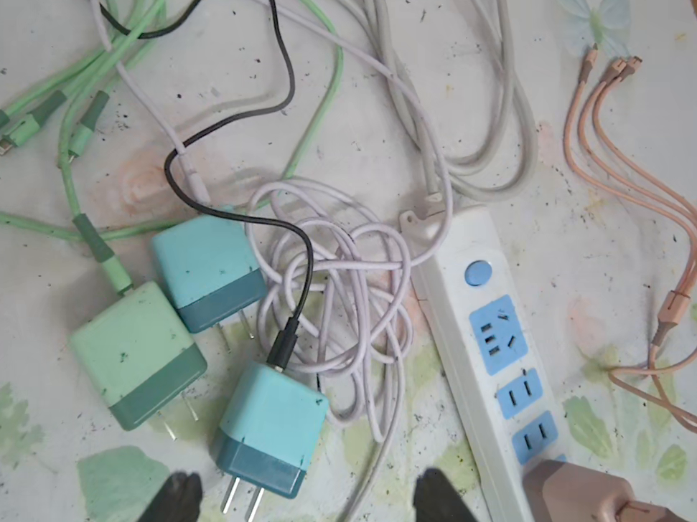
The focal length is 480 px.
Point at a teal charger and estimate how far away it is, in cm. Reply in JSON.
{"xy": [212, 276], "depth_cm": 21.7}
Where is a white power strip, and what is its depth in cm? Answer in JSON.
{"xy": [509, 411], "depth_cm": 26.9}
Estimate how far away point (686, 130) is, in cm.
44.4
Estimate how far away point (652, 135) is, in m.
0.421
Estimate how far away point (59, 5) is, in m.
0.239
